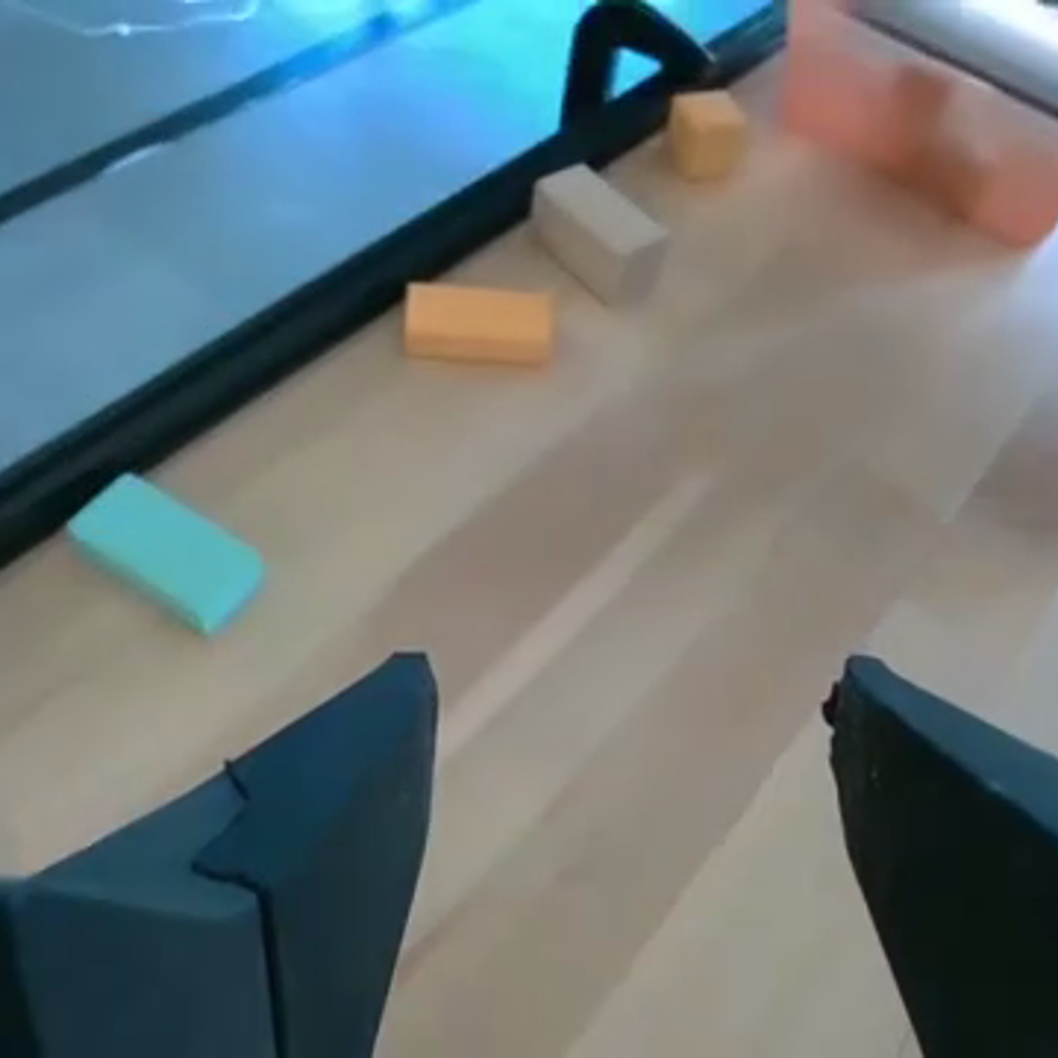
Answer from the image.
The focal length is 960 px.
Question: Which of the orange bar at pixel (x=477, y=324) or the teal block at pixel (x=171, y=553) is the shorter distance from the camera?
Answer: The teal block

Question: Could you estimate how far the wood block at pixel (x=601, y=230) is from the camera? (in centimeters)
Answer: 42.5 cm

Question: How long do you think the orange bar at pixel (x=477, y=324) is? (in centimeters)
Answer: 6.4 cm

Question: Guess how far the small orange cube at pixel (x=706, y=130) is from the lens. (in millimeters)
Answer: 483 mm

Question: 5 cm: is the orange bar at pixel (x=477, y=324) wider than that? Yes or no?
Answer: No

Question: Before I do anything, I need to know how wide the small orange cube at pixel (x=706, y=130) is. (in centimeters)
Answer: 4.1 cm

